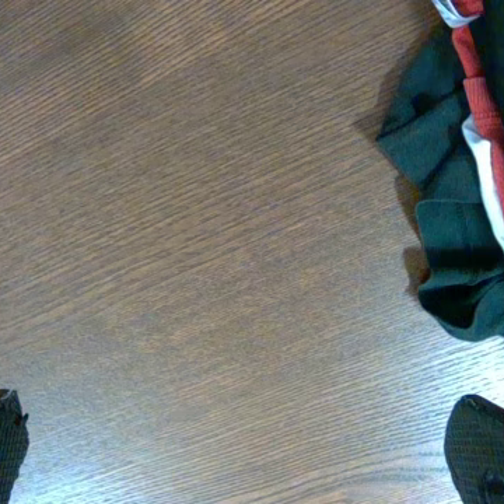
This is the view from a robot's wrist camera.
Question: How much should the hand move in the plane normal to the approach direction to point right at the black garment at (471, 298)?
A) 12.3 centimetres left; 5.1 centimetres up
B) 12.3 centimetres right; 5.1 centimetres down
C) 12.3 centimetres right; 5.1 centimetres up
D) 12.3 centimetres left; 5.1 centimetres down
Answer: B) 12.3 centimetres right; 5.1 centimetres down

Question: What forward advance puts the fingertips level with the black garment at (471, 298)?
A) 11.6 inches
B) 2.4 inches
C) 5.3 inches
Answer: C) 5.3 inches

